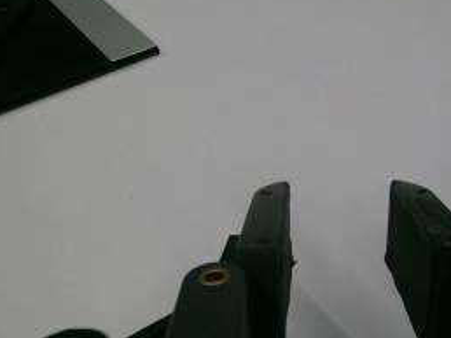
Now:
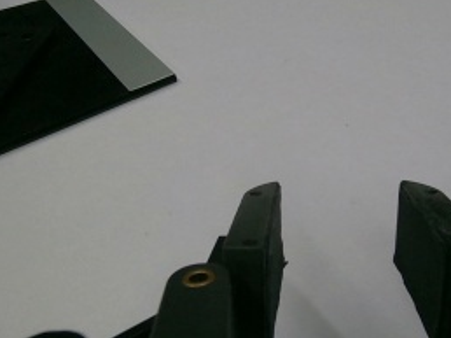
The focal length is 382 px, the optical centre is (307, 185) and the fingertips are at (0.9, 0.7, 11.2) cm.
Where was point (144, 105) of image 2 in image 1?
[128, 77]
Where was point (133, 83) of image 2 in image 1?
[115, 53]
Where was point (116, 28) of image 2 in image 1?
[95, 1]
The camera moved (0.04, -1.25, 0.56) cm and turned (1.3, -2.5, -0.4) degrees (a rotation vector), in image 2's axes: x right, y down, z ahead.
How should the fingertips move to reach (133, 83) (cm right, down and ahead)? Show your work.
Same point in image 1: (115, 53)
Lens distortion: small
Corrected for the turn = (115, 53) rotated by (-1.3, 2.5, 0.4) degrees = (138, 64)
Shift in y = 64 - 83 = -19 px
Pixels from centre = 64 - 185 = -121 px
Depth = (focal length · move down - pixels from centre · move ahead) / shift = (382 · (-1.25) - (-121) · 0.56) / (-19) = (-477.5 - (-67.76)) / (-19) = -409.74 / (-19) = 21.6 cm
Right of the camera = (x - centre x) · depth / focal length = (133 - 307) · 21.6 / 382 = -9.8 cm
Down from the camera = (y - centre y) · depth / focal length = (83 - 185) · 21.6 / 382 = -5.8 cm
Offset = (right, down, depth) - fingertips = (-9.8, -5.8, 21.6) - (0.9, 0.7, 11.2) = (-10.7, -6.5, 10.4) cm
Between the fingers? no
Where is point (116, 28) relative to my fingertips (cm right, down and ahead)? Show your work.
Same point in image 1: (95, 1)
Lens distortion: small
Corrected for the turn = (95, 1) rotated by (-1.3, 2.5, 0.4) degrees = (120, 14)
Shift in y = 14 - 28 = -14 px
Pixels from centre = 14 - 185 = -171 px
Depth = (focal length · move down - pixels from centre · move ahead) / shift = (382 · (-1.25) - (-171) · 0.56) / (-14) = (-477.5 - (-95.76)) / (-14) = -381.74 / (-14) = 27.3 cm
Right of the camera ≈ -13.8 cm
Down from the camera ≈ -11.3 cm
Offset = (right, down, depth) - fingertips = (-13.8, -11.3, 27.3) - (0.9, 0.7, 11.2) = (-14.7, -12.0, 16.1) cm
Between the fingers? no
